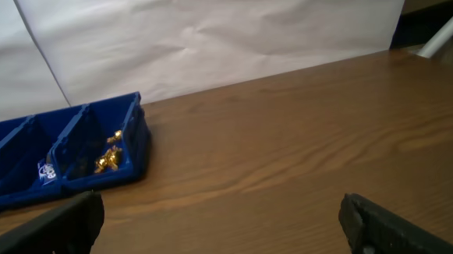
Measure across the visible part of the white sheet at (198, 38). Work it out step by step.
Actual size ≈ 78.6 cm
Opposite edges: (37, 38), (390, 38)
Size in the image = 390 − 37 = 353 px
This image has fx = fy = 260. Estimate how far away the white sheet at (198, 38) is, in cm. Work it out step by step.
Distance from the camera = focal length × actual size ÷ size in the image = 260 × 78.6 ÷ 353 = 57.9 cm
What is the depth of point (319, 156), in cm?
36.0
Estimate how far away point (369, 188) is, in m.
0.298
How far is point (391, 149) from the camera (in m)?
0.349
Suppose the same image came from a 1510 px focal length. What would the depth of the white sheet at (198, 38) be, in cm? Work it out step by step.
Distance from the camera = focal length × actual size ÷ size in the image = 1510 × 78.6 ÷ 353 = 336.2 cm
